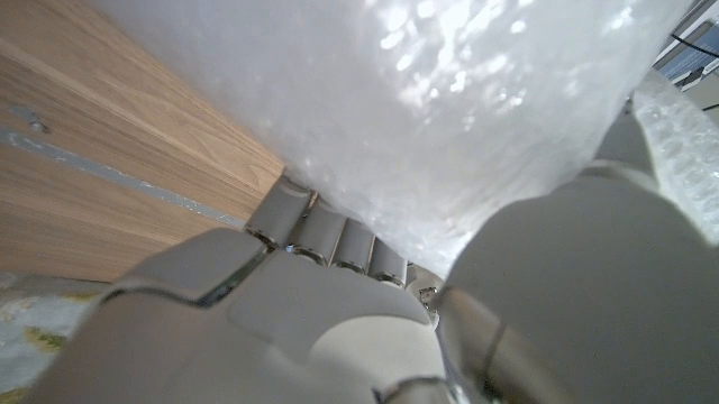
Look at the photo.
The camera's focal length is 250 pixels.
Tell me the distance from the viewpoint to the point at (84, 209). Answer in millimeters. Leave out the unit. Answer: 274
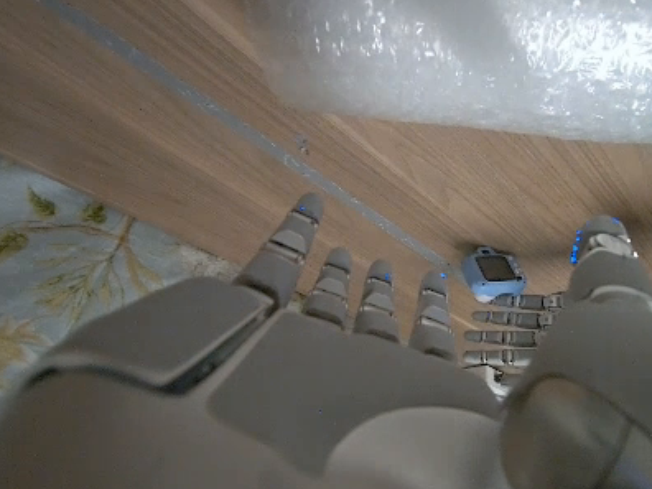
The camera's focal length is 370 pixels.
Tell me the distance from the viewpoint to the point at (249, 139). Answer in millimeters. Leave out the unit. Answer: 399
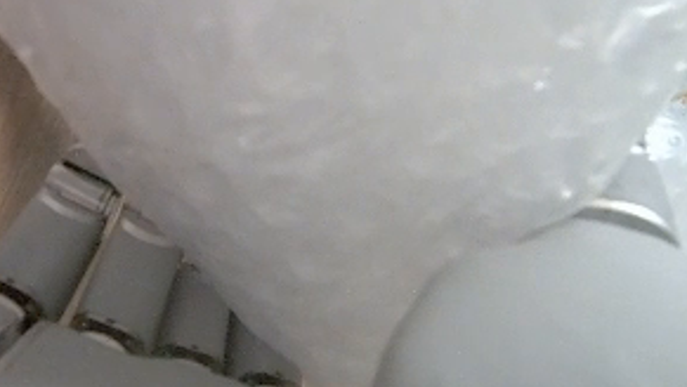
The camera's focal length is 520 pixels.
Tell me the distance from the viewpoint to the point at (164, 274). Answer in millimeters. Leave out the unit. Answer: 98
